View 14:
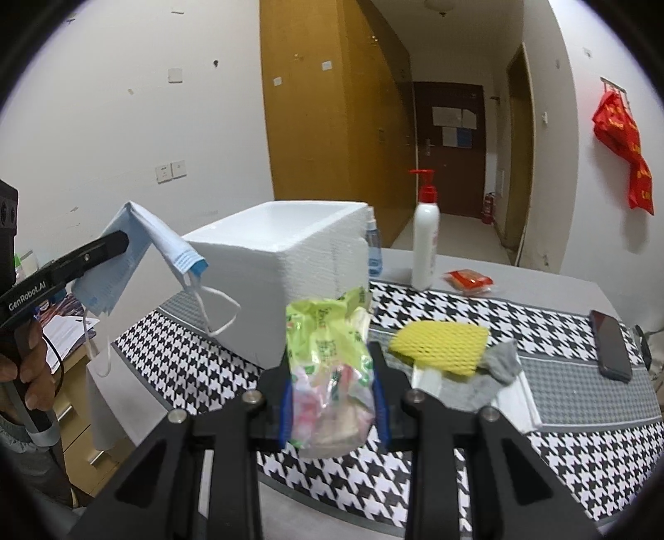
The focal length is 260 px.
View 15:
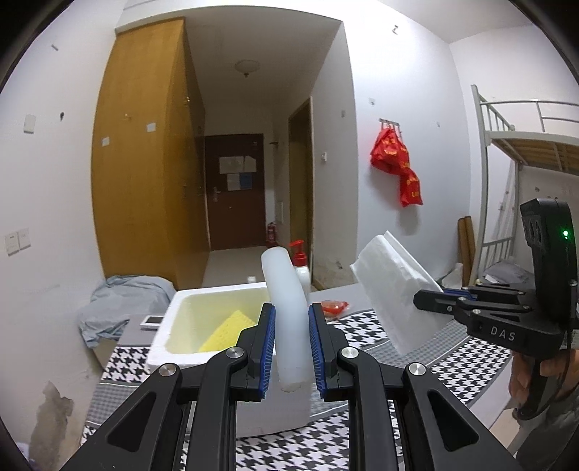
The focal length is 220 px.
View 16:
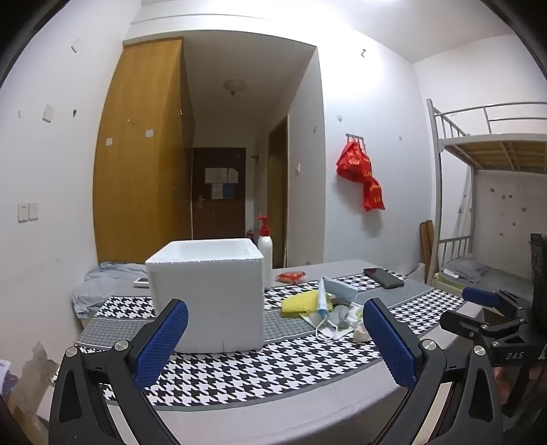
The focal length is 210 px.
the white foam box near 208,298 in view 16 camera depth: 288 mm
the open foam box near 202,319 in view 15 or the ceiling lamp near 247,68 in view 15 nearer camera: the open foam box
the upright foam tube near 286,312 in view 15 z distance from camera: 123 mm
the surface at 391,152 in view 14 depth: 2137 mm
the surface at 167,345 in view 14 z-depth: 335 mm
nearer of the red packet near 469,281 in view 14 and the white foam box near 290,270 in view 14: the white foam box
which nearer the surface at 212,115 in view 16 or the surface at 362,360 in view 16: the surface at 362,360 in view 16
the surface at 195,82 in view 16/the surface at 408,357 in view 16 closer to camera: the surface at 408,357 in view 16
